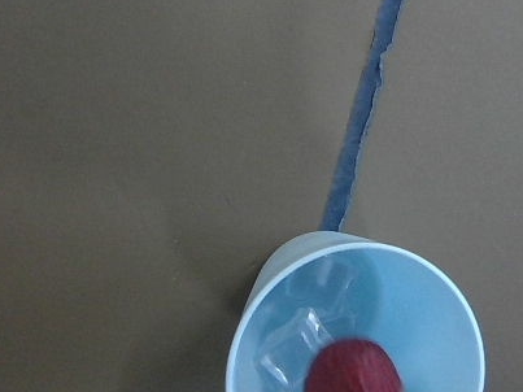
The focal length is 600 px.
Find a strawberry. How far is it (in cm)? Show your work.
Location: (353, 383)
Edges: (305, 380), (400, 380)
Size in pixels = 400 - 305 = 95 px
Physical size: about 3.0 cm
Distance = focal length * physical size / size in pixels = 600 * 3.0 / 95 = 18.9 cm
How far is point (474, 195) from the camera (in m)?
0.270
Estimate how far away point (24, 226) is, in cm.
24.0
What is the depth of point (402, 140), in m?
0.265
